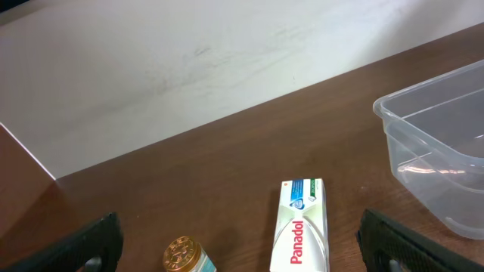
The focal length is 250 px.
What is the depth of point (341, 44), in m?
0.580
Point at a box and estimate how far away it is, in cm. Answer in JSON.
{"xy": [299, 248], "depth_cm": 23.4}
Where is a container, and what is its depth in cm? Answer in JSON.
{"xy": [185, 258], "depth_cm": 22.9}
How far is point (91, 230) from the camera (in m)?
0.077
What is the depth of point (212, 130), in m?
0.591
